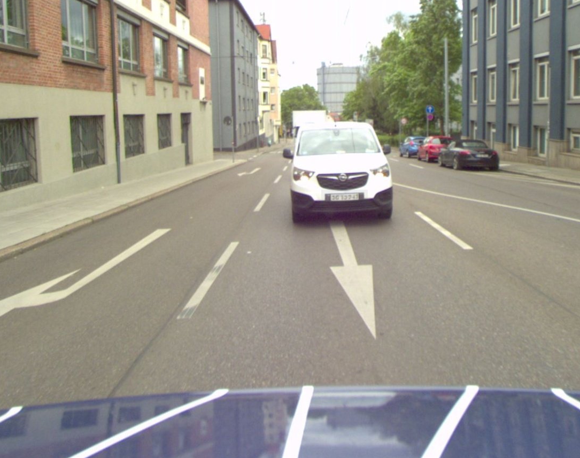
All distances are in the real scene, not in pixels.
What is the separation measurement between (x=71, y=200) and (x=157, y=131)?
26.3 ft

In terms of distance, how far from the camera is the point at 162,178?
1955 centimetres

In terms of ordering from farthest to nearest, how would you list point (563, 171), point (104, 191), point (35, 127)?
point (563, 171), point (104, 191), point (35, 127)

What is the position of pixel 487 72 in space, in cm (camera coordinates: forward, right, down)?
(2701, 1161, -914)

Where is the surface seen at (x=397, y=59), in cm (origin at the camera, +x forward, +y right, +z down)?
(5007, 1170, -1827)

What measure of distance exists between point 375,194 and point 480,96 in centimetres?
2356

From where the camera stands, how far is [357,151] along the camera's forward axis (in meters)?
10.1

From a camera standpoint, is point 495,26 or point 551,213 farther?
point 495,26

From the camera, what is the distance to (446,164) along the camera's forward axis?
2187 centimetres

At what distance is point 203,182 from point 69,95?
264 inches

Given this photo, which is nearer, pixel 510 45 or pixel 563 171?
pixel 563 171

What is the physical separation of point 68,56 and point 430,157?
61.3ft

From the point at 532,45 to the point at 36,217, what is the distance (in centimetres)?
2123

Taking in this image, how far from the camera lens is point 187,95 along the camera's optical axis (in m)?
25.0

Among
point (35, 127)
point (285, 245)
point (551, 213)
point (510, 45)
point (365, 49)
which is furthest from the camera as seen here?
point (365, 49)

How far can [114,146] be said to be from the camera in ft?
52.4

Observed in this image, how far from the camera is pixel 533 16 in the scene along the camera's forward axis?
20705 millimetres

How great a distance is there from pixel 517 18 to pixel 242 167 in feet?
55.4

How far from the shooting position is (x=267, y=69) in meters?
66.4

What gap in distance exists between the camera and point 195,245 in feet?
26.3

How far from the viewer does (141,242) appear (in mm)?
8431

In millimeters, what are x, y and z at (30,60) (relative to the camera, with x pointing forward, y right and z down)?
(11032, -6005, -3920)

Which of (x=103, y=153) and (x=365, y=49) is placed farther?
(x=365, y=49)
